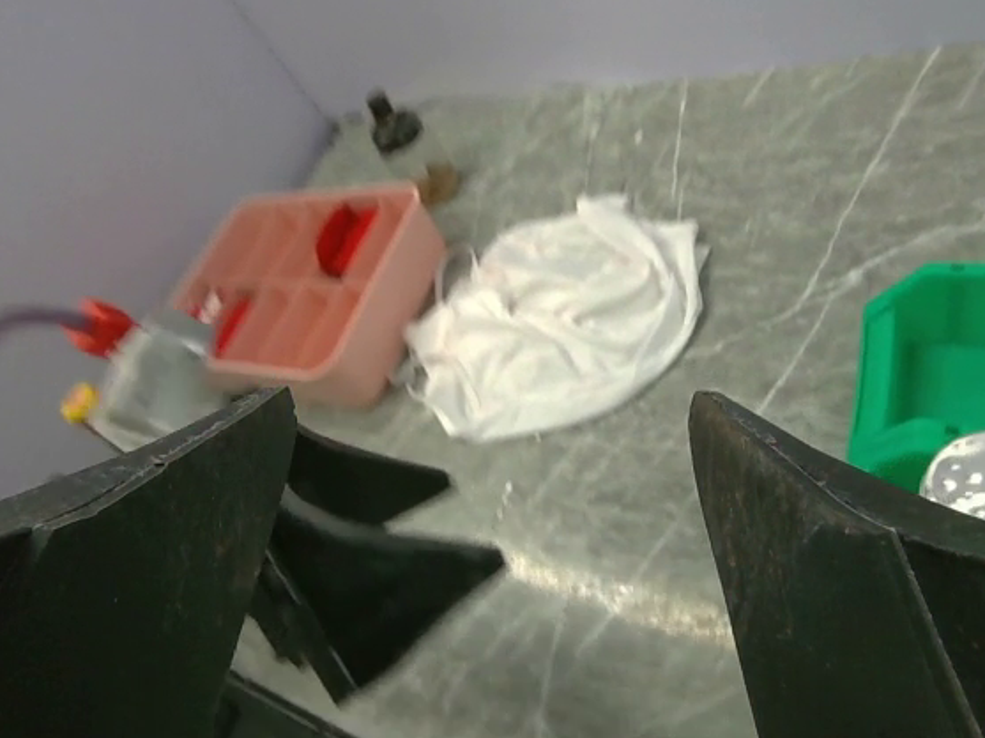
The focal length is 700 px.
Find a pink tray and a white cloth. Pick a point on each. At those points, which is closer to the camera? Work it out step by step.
Pink tray: at (315, 333), depth ≈ 68.6 cm
White cloth: at (575, 310), depth ≈ 61.4 cm
Comparison: 61.4 < 68.6
Closer to the camera: white cloth
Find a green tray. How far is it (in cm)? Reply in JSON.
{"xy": [964, 340], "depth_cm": 46.9}
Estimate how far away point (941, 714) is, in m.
0.065
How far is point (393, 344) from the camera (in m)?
0.695
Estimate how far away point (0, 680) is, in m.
0.068
